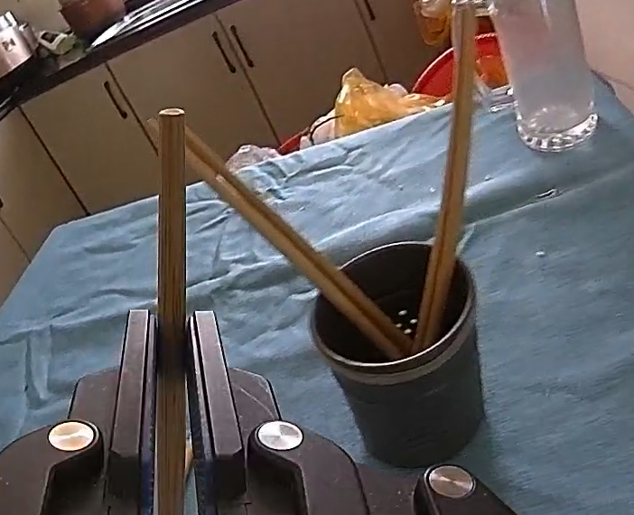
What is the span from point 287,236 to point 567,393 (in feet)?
0.622

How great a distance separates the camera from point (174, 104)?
60.79 inches

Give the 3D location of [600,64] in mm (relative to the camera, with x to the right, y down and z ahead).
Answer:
(450, -263, 732)

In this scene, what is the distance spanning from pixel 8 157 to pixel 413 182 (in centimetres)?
138.8

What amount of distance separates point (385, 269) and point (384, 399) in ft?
0.240

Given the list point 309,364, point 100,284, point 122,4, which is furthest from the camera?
point 122,4

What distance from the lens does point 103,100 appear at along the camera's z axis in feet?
5.022

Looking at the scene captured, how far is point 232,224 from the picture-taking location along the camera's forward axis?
554mm

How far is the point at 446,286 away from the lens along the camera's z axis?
270mm

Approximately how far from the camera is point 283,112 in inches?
61.47

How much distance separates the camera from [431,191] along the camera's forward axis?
1.592ft

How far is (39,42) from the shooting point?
180.1 centimetres

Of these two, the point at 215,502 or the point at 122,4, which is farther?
the point at 122,4

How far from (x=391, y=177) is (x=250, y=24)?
105.9 centimetres

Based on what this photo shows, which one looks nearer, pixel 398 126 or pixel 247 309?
pixel 247 309

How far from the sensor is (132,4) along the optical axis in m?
1.820

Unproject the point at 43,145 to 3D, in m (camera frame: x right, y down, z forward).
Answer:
(-0.884, -0.358, 1.624)

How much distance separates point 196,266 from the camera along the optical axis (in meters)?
0.523

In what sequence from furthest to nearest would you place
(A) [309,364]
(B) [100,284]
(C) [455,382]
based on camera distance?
1. (B) [100,284]
2. (A) [309,364]
3. (C) [455,382]

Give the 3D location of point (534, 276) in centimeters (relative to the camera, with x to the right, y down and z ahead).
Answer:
(15.5, 1.7, 37.1)

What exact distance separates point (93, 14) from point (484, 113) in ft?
5.328

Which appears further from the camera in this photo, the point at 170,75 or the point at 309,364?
the point at 170,75

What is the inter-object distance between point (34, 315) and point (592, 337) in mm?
527
